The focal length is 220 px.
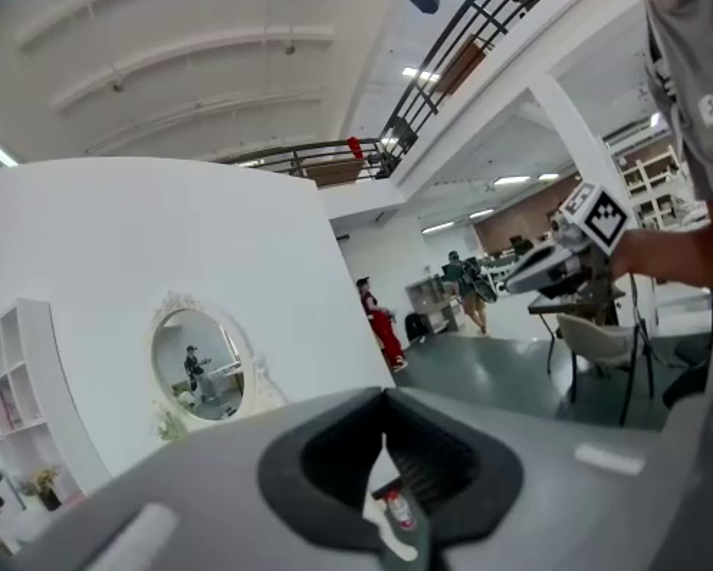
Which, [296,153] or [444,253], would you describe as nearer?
[296,153]

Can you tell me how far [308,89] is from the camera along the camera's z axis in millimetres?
3709

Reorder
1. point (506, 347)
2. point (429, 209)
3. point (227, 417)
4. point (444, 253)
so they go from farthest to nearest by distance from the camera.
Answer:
point (444, 253) > point (429, 209) > point (506, 347) > point (227, 417)

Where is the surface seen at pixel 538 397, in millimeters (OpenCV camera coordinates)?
(1401, 898, 1253)

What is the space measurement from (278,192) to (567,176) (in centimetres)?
645.6

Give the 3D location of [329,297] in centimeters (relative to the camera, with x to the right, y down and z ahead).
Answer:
(-14.9, 6.4, 120.6)

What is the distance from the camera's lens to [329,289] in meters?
1.213

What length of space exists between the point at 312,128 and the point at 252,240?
543.0 centimetres

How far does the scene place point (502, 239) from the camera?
5.032 m

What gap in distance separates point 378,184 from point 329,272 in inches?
101.58

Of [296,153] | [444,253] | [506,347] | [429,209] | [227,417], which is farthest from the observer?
[444,253]

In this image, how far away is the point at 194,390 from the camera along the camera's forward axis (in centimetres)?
91.1

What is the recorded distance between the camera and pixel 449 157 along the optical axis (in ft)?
7.509

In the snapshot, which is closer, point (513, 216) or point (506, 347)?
point (506, 347)

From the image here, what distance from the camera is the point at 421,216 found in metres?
4.885

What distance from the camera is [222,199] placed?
1.077 meters

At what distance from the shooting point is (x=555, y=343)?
5.857 feet

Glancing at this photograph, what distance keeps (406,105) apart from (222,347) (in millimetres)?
3860

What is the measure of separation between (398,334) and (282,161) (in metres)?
3.655

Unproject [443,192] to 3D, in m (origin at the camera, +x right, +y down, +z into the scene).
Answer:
(1.581, -1.730, 3.594)

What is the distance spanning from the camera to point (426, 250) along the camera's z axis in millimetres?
4643

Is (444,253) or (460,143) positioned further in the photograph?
(444,253)

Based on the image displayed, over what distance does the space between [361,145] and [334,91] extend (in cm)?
174.4
